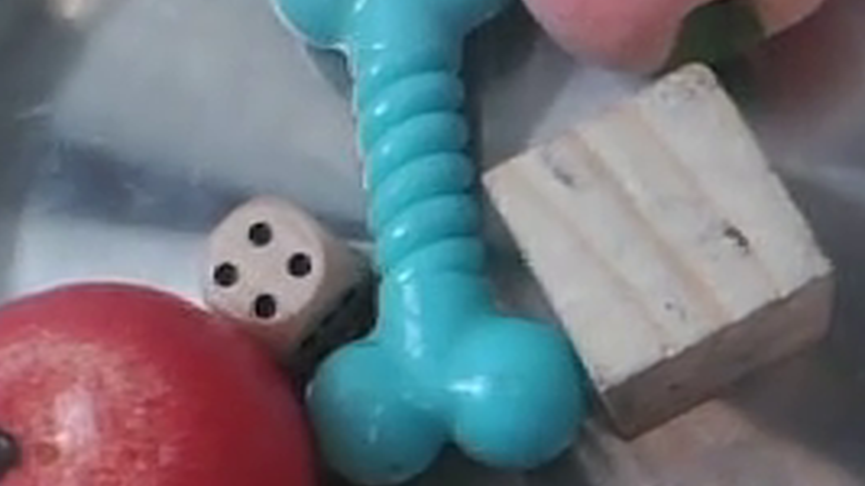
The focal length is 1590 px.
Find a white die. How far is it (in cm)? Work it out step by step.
Pixel: (276, 260)
Endpoints: (216, 230), (358, 332)
Apparent span = √((358 − 216)² + (332 − 230)²) = 175 px
True span ≈ 3.7 cm
Distance = focal length × true span / apparent span = 1590 × 3.7 / 175 = 33.6 cm
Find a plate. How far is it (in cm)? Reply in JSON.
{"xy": [111, 63], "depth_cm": 38.6}
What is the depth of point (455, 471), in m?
0.344
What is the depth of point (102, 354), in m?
0.292
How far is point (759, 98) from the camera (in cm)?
35.3
